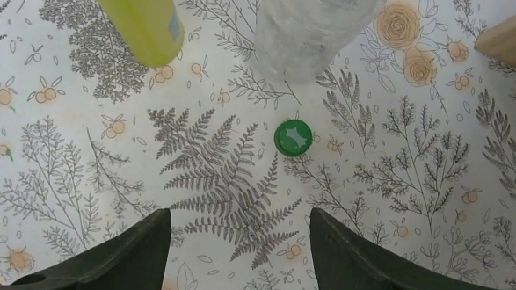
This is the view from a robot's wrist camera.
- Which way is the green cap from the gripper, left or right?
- Right.
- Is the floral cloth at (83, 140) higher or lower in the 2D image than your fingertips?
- Higher.
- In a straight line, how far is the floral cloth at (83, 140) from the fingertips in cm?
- 18.8 centimeters.
